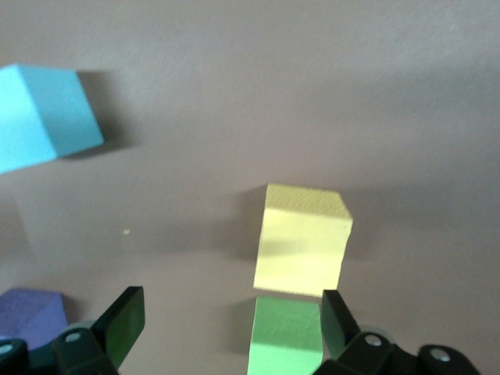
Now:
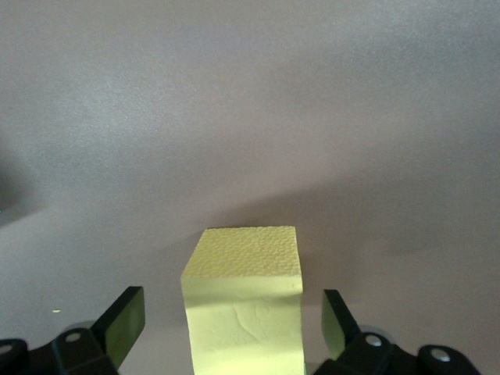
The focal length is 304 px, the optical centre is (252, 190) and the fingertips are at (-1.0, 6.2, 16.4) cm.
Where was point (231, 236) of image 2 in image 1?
[292, 190]
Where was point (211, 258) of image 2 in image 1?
[283, 200]
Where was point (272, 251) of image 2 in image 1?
[326, 204]
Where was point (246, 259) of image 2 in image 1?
[309, 205]
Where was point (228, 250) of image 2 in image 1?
[293, 198]
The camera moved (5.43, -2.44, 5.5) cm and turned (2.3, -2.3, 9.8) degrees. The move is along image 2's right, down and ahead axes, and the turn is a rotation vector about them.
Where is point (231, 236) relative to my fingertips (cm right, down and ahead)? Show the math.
Same point in image 1: (292, 190)
Lens distortion: small
With the camera's turn undone = (292, 190) rotated by (-2.3, 2.3, -9.8) degrees = (305, 194)
Shift in x = 305 - 231 = 74 px
Pixels from centre = 305 - 252 = 53 px
Depth = (focal length * move right - pixels from centre * move ahead) / shift = (304 * 5.43 - 53 * 5.5) / 74 = (1650.72 - 291.5) / 74 = 1359.22 / 74 = 18.4 cm
Right of the camera = (x - centre x) * depth / focal length = (231 - 252) * 18.4 / 304 = -1.3 cm
Down from the camera = (y - centre y) * depth / focal length = (236 - 190) * 18.4 / 304 = 2.8 cm
From the fingertips = (right, down, depth) - fingertips = (-1.3, 2.8, 18.4) - (-1.0, 6.2, 16.4) = (-0.3, -3.4, 2.0) cm
Between the fingers? no
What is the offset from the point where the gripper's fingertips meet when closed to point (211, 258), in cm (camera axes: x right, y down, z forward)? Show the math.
Same point in image 1: (283, 200)
Lens distortion: small
With the camera's turn undone = (283, 200) rotated by (-2.3, 2.3, -9.8) degrees = (298, 206)
Shift in x = 298 - 211 = 87 px
Pixels from centre = 298 - 252 = 46 px
Depth = (focal length * move right - pixels from centre * move ahead) / shift = (304 * 5.43 - 46 * 5.5) / 87 = (1650.72 - 253) / 87 = 1397.72 / 87 = 16.1 cm
Right of the camera = (x - centre x) * depth / focal length = (211 - 252) * 16.1 / 304 = -2.2 cm
Down from the camera = (y - centre y) * depth / focal length = (258 - 190) * 16.1 / 304 = 3.6 cm
From the fingertips = (right, down, depth) - fingertips = (-2.2, 3.6, 16.1) - (-1.0, 6.2, 16.4) = (-1.2, -2.6, -0.3) cm
Between the fingers? no
